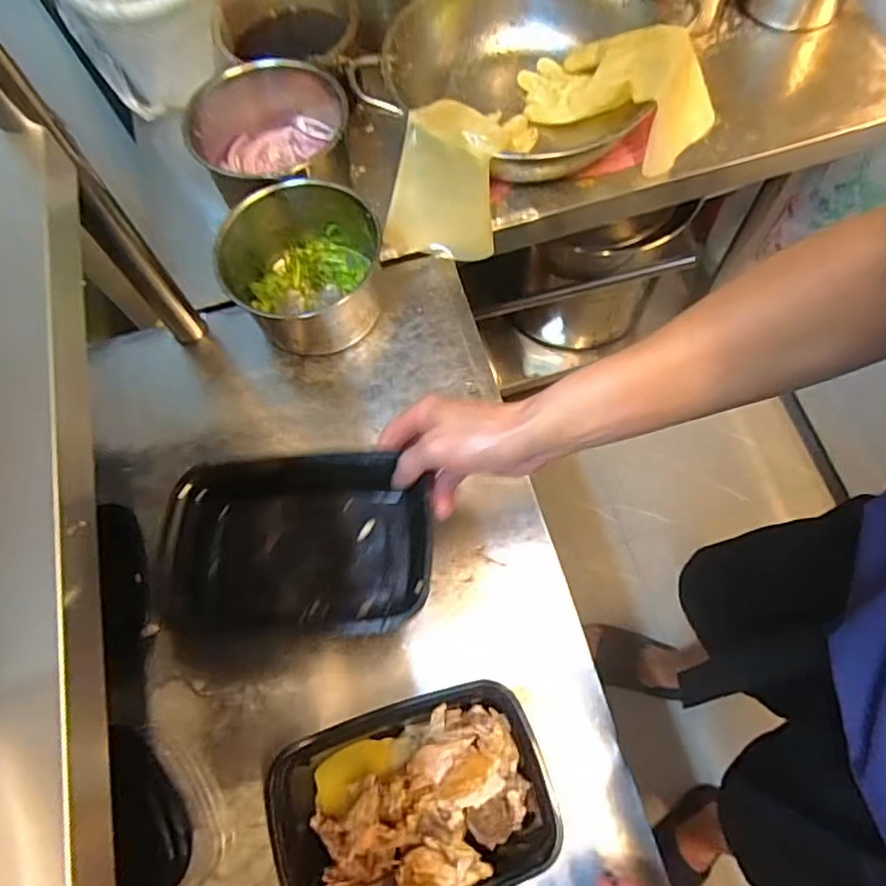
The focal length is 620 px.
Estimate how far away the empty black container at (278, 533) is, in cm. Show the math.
Edges: (158, 545), (433, 545)
True size ≈ 21.8 cm
Apparent size = 433 − 158 = 275 px
Depth = focal length × true size ÷ apparent size = 620 × 21.8 ÷ 275 = 49.1 cm
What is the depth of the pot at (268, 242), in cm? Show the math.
Edges: (300, 179), (300, 356)
True size ≈ 19.6 cm
Apparent size = 356 − 179 = 177 px
Depth = focal length × true size ÷ apparent size = 620 × 19.6 ÷ 177 = 68.7 cm
